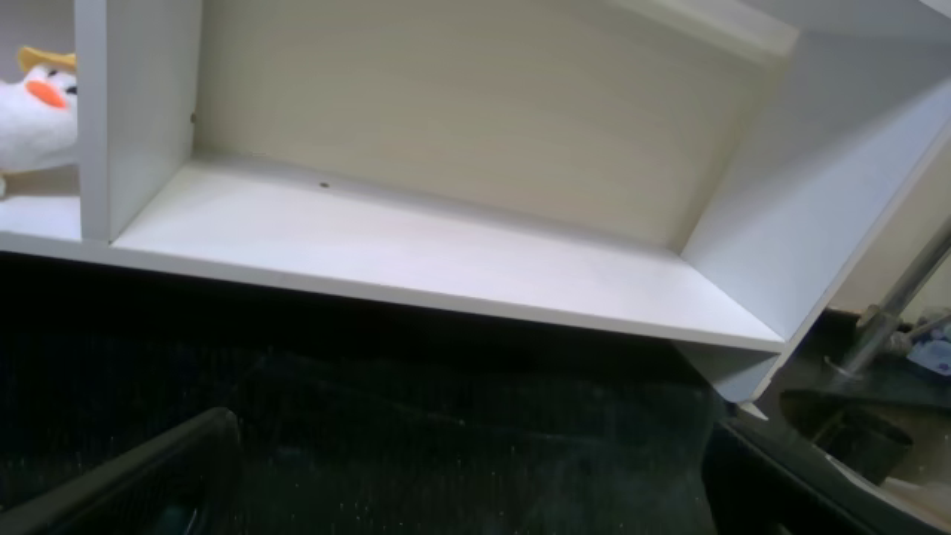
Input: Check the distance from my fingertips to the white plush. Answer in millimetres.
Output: 302 millimetres
